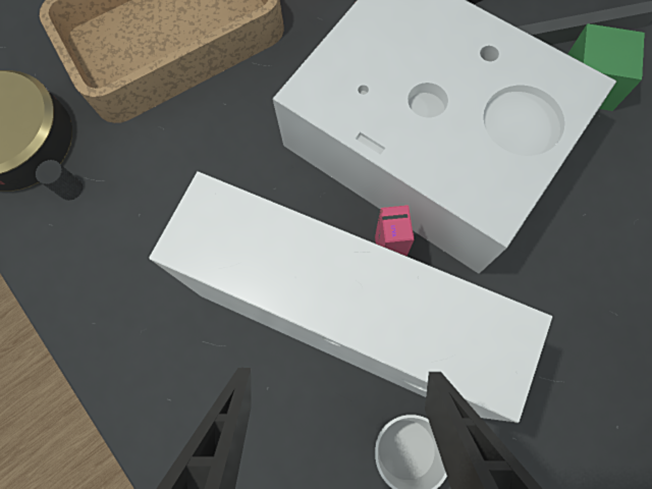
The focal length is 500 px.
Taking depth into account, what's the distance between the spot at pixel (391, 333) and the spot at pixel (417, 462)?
11.8 cm
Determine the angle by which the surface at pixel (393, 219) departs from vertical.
90°
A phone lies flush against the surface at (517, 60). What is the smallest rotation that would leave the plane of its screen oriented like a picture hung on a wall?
90°
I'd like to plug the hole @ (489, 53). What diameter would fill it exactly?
1.2 cm
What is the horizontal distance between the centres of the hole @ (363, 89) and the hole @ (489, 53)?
8.5 cm
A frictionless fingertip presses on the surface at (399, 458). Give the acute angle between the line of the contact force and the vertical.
0°
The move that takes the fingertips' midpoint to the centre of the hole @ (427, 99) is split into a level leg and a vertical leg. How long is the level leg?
18.5 cm
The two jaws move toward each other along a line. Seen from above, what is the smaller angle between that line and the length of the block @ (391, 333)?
23°
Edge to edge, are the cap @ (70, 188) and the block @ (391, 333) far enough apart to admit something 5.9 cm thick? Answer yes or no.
yes
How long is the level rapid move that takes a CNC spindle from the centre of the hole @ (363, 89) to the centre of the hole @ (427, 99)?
4.1 cm
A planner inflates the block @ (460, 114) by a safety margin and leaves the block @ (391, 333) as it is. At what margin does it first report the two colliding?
3.8 cm
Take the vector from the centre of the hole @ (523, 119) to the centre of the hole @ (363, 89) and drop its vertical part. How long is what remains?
10.1 cm
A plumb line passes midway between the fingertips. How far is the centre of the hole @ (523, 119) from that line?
19.7 cm
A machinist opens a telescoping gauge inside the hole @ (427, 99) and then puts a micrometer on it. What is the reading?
2.5 cm
